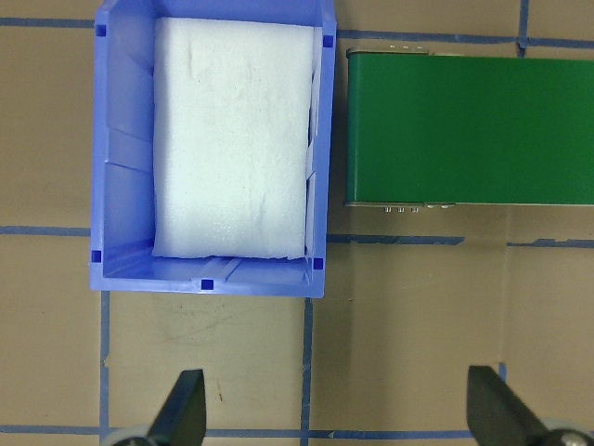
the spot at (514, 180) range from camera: 461 mm
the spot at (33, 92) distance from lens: 506 mm
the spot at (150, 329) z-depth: 523 mm
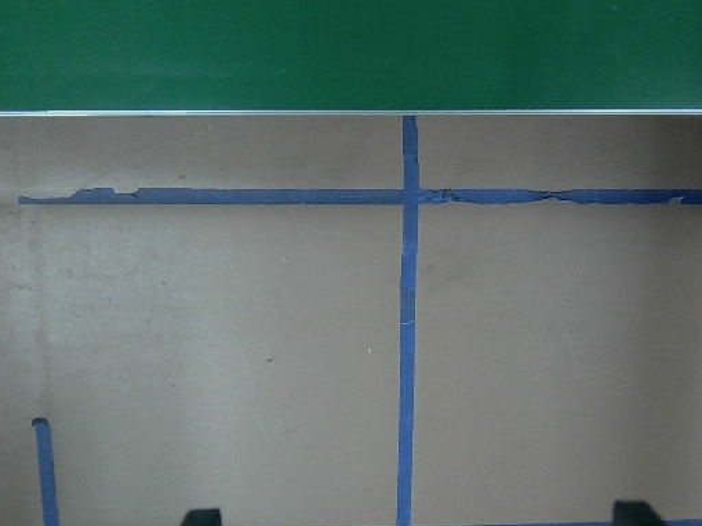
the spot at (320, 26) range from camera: 335 mm
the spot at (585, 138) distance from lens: 417 mm
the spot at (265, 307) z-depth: 428 mm
